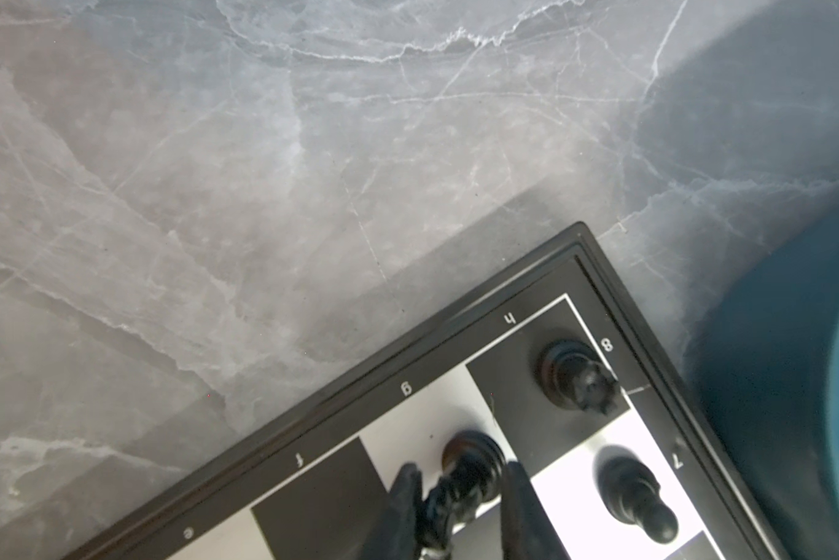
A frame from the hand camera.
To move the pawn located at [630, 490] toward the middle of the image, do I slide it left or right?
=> Left
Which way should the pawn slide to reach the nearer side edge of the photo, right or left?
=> Right
